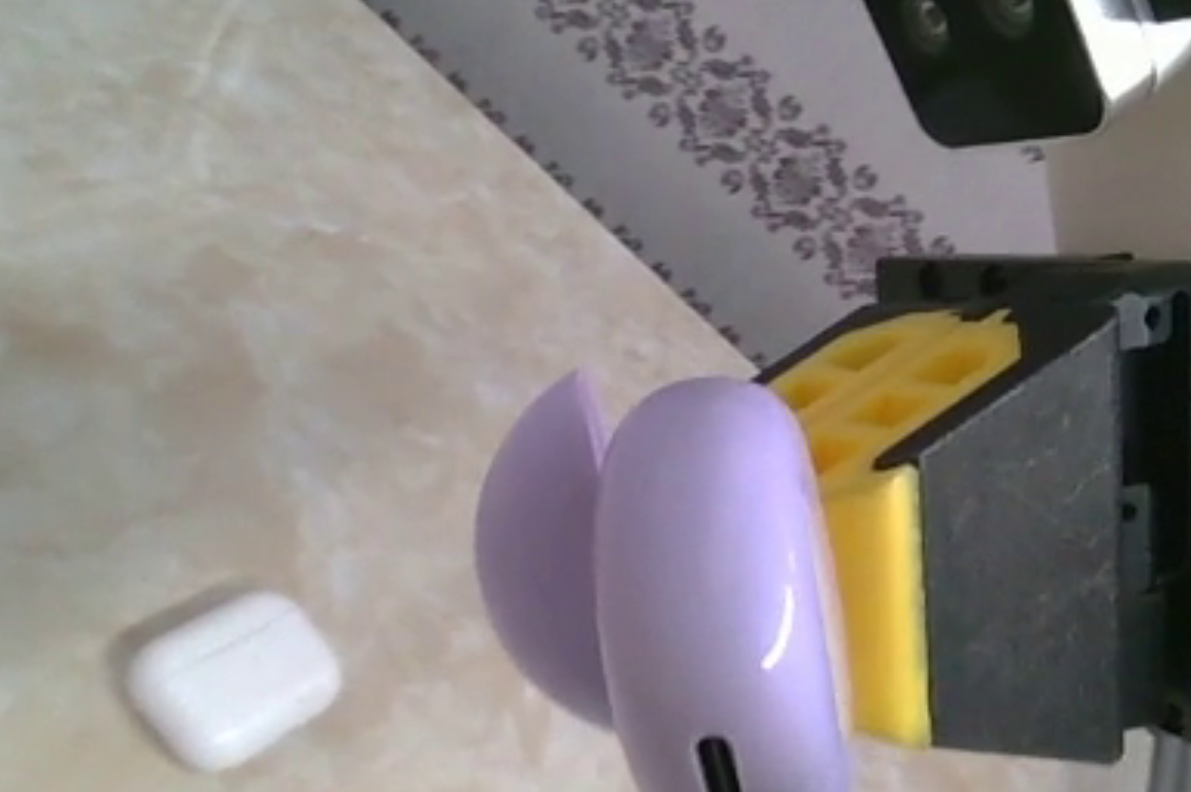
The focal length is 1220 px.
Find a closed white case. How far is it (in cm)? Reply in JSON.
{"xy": [233, 679], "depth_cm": 35.3}
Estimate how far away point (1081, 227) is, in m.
0.196
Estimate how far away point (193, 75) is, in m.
0.561
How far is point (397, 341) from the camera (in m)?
0.524
